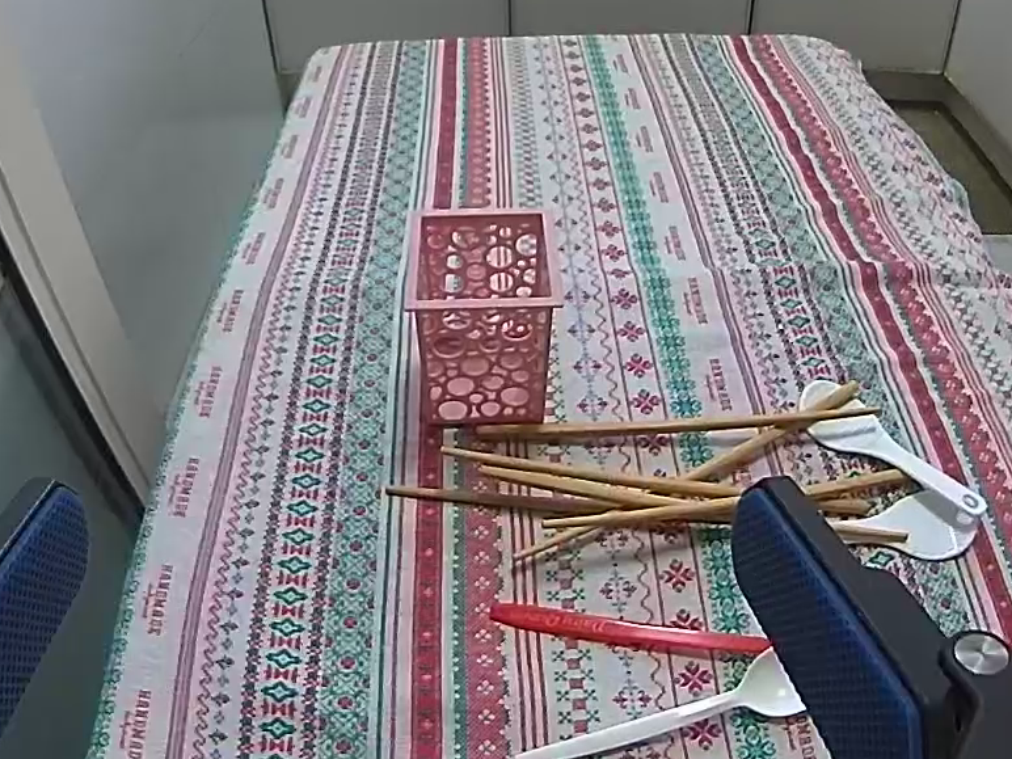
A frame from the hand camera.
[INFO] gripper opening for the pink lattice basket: 3 inches.
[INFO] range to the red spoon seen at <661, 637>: 13 inches.
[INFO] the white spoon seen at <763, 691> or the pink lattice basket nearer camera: The white spoon.
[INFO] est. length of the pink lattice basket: 5 inches.
